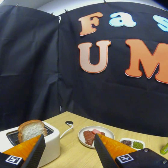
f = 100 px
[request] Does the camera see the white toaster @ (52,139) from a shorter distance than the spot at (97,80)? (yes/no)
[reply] yes
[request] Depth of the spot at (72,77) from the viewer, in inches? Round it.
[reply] 42in
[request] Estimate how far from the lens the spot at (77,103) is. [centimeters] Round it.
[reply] 103cm
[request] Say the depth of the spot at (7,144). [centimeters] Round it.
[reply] 14cm
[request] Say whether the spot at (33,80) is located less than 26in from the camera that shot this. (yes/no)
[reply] no
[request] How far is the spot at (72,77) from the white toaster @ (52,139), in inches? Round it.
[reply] 34in
